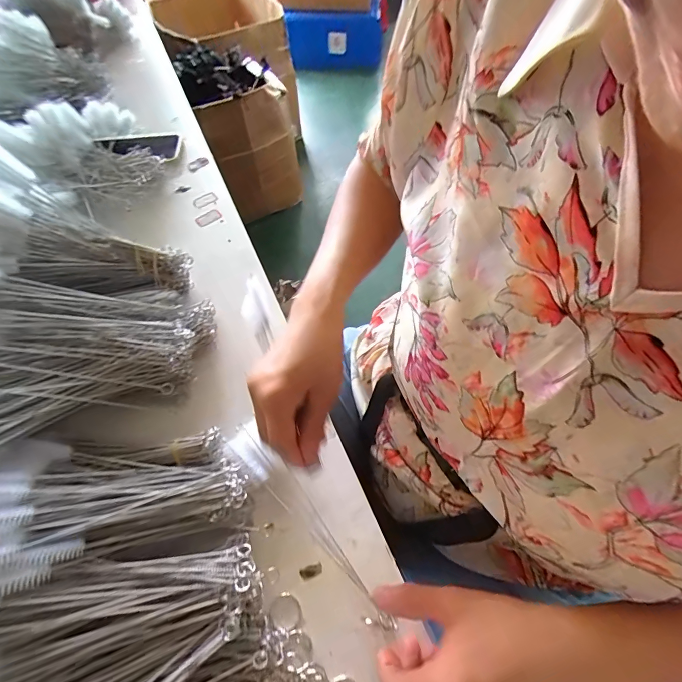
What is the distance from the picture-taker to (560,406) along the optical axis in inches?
7.23

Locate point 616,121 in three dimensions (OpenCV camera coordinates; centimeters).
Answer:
(10.3, -8.2, 13.9)

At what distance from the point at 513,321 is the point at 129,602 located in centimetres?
30.6

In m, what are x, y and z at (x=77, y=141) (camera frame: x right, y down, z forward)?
(-0.371, -0.280, 0.522)

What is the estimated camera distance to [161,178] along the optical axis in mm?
555

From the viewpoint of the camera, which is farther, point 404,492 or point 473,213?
point 404,492

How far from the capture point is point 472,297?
208mm

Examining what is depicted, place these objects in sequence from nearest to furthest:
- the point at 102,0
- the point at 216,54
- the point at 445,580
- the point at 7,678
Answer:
the point at 7,678
the point at 445,580
the point at 102,0
the point at 216,54

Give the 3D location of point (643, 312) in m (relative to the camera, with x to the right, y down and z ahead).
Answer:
(0.120, -0.011, 0.147)

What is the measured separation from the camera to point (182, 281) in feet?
1.45

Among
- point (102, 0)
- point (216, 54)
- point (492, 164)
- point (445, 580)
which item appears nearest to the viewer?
point (492, 164)

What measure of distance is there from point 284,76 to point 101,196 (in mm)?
1373

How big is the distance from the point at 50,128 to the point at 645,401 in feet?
2.33

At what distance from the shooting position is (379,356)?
386 millimetres

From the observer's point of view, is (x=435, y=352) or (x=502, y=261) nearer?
(x=502, y=261)

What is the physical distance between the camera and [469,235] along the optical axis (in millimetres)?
201

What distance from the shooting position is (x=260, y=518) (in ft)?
1.07

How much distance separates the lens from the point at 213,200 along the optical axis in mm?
557

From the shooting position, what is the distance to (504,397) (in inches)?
8.13

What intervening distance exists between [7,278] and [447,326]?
0.37 m

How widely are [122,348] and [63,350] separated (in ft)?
0.14

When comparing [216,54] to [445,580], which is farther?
[216,54]

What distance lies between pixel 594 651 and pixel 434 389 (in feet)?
0.59
